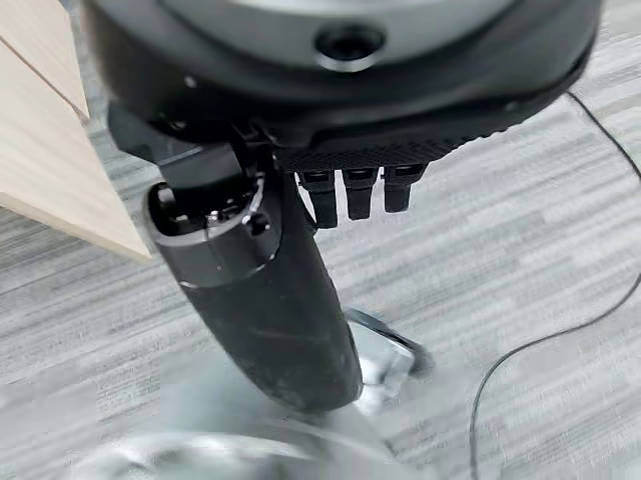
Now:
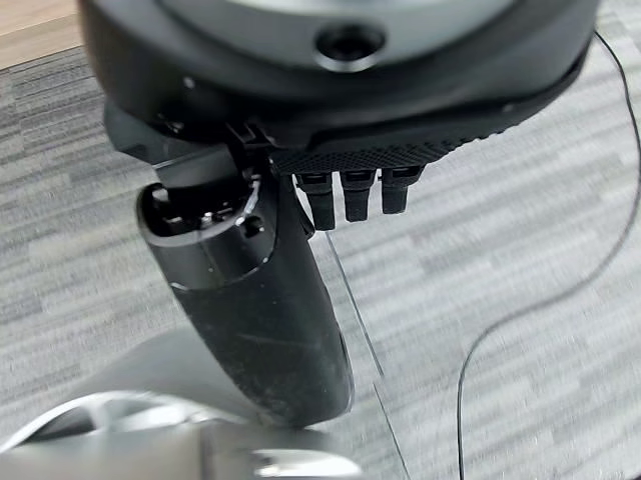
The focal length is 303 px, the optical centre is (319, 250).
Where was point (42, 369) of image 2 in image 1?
out of view
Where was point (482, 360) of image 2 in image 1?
[385, 453]
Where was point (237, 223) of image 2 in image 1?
moved
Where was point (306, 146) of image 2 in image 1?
on the gripper
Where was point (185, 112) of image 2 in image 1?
on the gripper
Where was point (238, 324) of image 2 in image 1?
on the gripper
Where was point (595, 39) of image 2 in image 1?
hidden
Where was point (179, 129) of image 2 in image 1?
on the gripper
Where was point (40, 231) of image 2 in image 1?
out of view
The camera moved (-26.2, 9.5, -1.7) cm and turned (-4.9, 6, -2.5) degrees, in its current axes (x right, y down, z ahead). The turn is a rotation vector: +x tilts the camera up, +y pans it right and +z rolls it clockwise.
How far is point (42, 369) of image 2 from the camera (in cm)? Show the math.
Same point in image 1: out of view, so can't triangulate
Estimated depth ≈ 52.1 cm
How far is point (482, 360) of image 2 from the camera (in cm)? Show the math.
Same point in image 1: (385, 453)
Lens distortion: small
Without the rotation = (385, 453) rotated by (4.9, -6, 2.5) degrees = (342, 417)
Shift in x = 342 − 482 = -140 px
Pixels from centre = 342 − 319 = 23 px
Depth = (focal length × move right − pixels from centre × move ahead) / shift = (303 × (-26.2) − 23 × (-1.7)) / (-140) = (-7938.6 − (-39.1)) / (-140) = -7899.5 / (-140) = 56.4 cm
